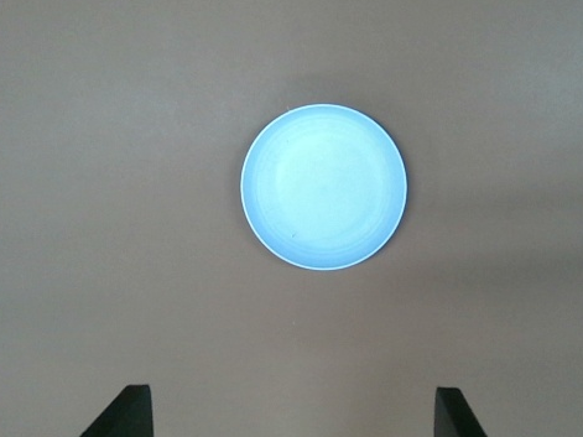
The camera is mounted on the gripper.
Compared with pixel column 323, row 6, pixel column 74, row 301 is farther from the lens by 10 cm.
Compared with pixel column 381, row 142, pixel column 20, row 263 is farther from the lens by 10 cm.
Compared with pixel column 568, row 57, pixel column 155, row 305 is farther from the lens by 11 cm.
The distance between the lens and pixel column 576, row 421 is 61 cm.
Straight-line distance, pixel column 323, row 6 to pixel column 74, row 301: 50 cm.
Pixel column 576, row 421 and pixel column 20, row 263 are 77 cm apart.
